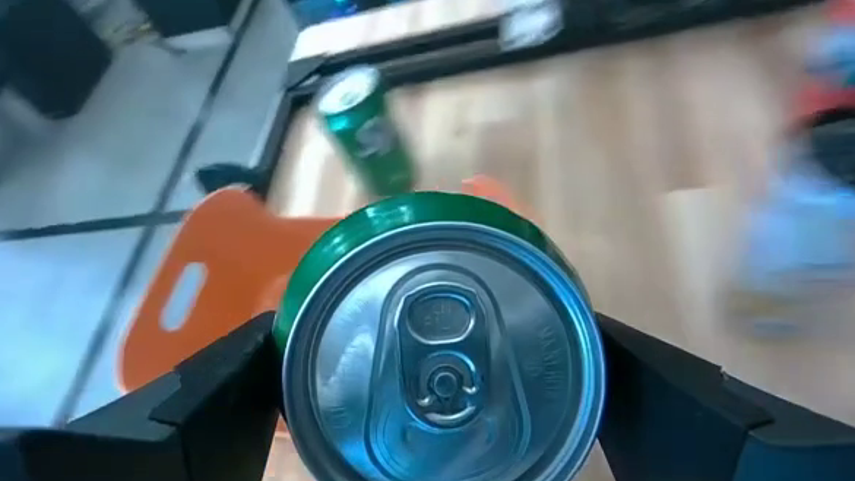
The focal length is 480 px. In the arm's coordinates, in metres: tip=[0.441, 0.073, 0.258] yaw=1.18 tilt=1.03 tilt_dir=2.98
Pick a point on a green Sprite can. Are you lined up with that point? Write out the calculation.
Green Sprite can: at (436, 331)
Going straight down, the gripper lands at: (438, 335)
Offset right in the image ~ 0.007 m
Offset up in the image ~ -0.013 m
Image right, in the arm's axes = (cos(yaw), sin(yaw)) = (cos(1.18), sin(1.18)) = (0.381, 0.925)
Image up, in the arm's axes = (-sin(yaw), cos(yaw)) = (-0.925, 0.381)
Move = offset right * image right + offset up * image up = 0.007 * (0.381, 0.925) + (-0.013) * (-0.925, 0.381) = (0.015, 0.002) m
Target = tip + move = (0.441, 0.073) + (0.015, 0.002) = (0.456, 0.075) m
Distance to move = sqrt(0.015**2 + 0.002**2) = 0.015 m
Lined up (within 0.02 m)? 0.015 < 0.02, so yes
